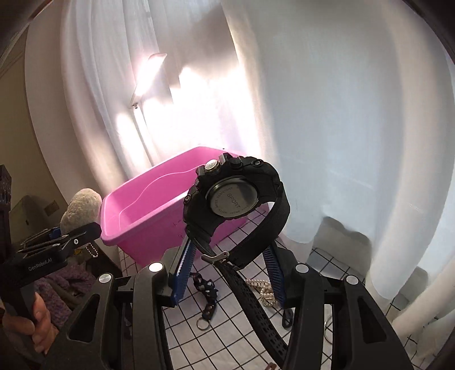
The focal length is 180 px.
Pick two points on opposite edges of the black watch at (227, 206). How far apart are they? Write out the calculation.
Physical span ≈ 6.6 cm
Opposite edges: (188, 192), (283, 227)
Span in the image = sqrt((283 - 188)^2 + (227 - 192)^2) = 101 px
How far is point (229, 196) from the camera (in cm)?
10.9
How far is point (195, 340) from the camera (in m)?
0.240
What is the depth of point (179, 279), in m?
0.077
